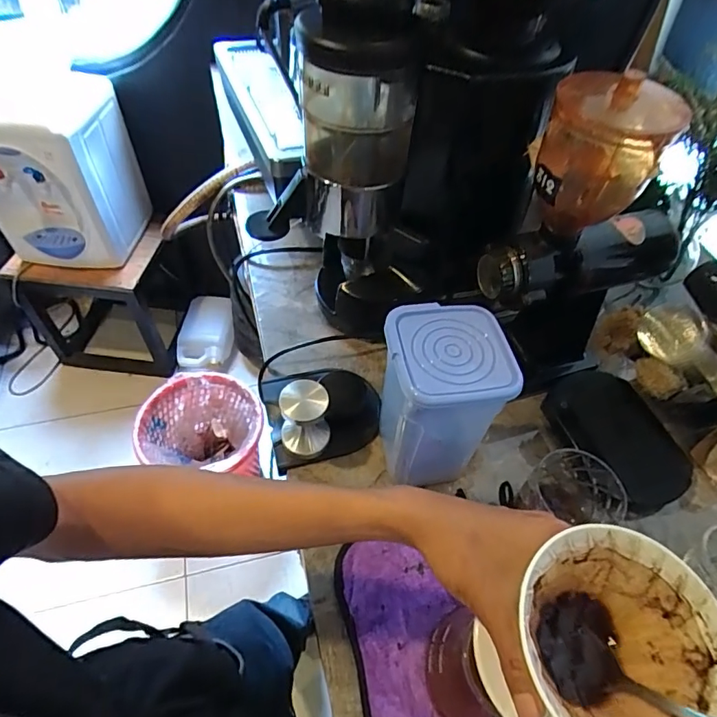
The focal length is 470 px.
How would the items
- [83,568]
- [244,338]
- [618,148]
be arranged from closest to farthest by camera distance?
[618,148]
[83,568]
[244,338]

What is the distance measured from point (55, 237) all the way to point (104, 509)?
4.294 ft

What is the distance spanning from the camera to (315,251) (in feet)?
2.517

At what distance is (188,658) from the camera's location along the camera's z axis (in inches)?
16.49

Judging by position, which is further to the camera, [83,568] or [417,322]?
[83,568]

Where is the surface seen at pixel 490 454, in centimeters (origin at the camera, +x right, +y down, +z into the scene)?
(15.9, 11.5, 57.0)

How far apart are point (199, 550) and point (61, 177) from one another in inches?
46.59

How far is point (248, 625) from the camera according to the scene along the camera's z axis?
58.4 centimetres

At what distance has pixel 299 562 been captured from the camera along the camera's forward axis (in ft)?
4.285

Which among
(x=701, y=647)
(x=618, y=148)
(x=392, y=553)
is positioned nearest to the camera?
(x=701, y=647)

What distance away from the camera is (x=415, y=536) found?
29.5cm

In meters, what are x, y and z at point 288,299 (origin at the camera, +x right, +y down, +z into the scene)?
(-0.105, -0.089, 0.713)

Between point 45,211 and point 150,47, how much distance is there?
1.683ft

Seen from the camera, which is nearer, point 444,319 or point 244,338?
point 444,319

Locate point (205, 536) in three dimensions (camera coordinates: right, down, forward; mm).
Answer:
(-104, 121, 321)

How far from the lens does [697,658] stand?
0.829ft

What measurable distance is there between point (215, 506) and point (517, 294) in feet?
1.205

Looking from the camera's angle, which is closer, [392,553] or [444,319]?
[444,319]

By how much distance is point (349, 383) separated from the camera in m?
0.584

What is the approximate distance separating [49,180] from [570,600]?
138.3cm

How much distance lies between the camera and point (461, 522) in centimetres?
28.9

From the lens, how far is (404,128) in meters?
0.470

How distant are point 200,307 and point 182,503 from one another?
5.331ft
